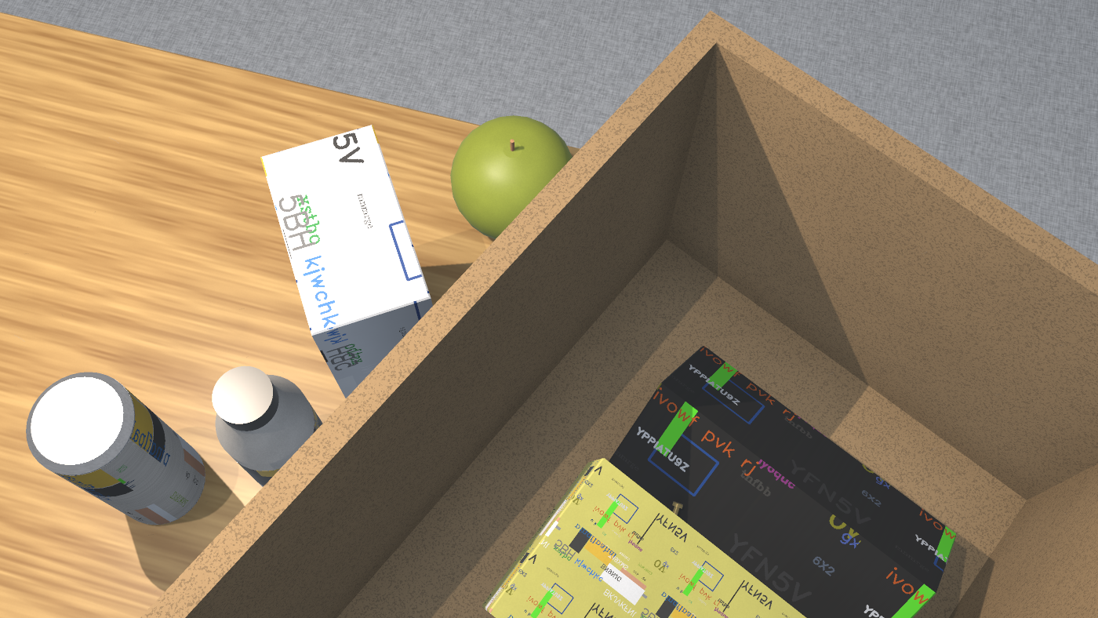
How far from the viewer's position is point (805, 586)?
0.583 meters

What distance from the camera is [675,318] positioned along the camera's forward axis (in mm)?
705

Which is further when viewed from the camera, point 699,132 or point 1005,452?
point 1005,452

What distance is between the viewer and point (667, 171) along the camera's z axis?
1.996 ft

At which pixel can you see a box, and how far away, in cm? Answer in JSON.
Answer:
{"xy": [347, 249], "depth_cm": 52.8}

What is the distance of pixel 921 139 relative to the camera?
1579mm

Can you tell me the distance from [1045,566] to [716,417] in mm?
175

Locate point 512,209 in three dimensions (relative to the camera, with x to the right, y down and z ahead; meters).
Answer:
(-0.022, -0.061, 0.669)

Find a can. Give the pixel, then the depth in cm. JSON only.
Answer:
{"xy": [114, 448], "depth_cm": 53.7}

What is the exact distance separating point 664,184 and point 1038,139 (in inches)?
45.94

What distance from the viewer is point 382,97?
5.238 ft

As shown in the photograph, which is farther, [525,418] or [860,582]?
[525,418]

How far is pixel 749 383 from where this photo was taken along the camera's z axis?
0.631 metres

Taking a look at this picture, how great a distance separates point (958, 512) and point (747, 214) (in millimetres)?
223

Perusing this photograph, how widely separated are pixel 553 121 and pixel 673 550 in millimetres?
1132

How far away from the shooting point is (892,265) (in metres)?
0.567

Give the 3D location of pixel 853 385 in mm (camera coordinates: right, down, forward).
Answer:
(192, 48, 689)

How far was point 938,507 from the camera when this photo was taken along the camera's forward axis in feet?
2.166

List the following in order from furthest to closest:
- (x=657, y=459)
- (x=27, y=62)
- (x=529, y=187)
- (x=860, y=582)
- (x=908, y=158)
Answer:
(x=27, y=62)
(x=529, y=187)
(x=657, y=459)
(x=860, y=582)
(x=908, y=158)
